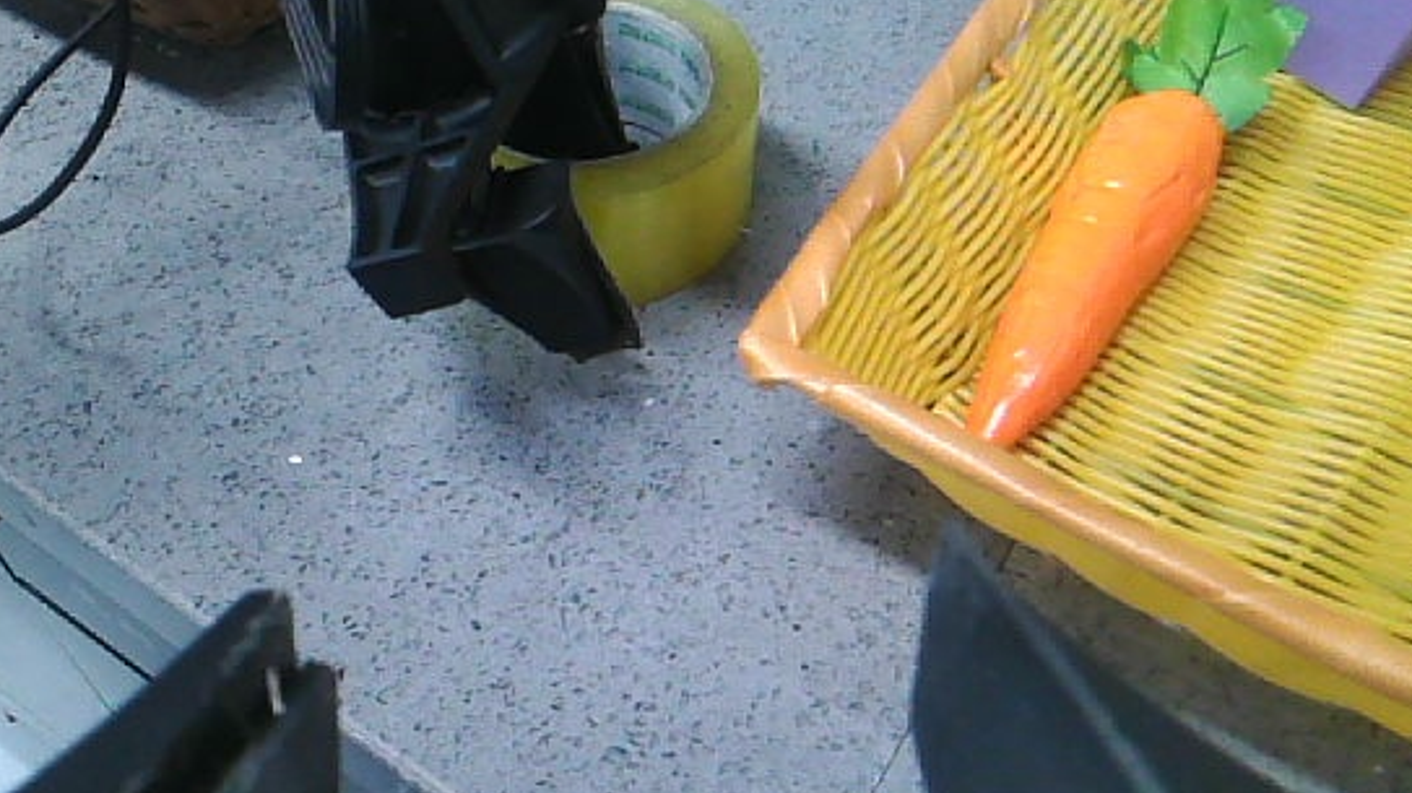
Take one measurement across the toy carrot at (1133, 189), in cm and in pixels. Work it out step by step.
Physical span ~ 3.7 cm
Edges: (1077, 157), (1194, 225)
Span in the image = sqrt((1194 - 1077)**2 + (225 - 157)**2) = 135 px
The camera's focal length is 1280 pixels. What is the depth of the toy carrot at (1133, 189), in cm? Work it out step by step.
Depth = focal length * physical span / span in the image = 1280 * 3.7 / 135 = 35.1 cm
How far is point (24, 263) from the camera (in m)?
0.42
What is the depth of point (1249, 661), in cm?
28.5
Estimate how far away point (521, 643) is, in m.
0.32
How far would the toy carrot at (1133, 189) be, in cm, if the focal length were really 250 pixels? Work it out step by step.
Depth = focal length * physical span / span in the image = 250 * 3.7 / 135 = 6.9 cm
